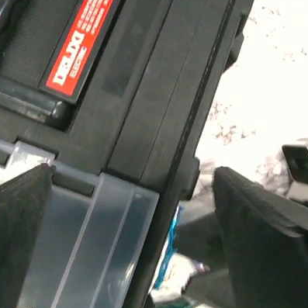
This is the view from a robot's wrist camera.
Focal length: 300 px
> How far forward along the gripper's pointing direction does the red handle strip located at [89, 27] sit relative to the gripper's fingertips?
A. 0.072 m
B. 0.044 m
A.
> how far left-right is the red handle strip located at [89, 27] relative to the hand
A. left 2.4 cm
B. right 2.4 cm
A.
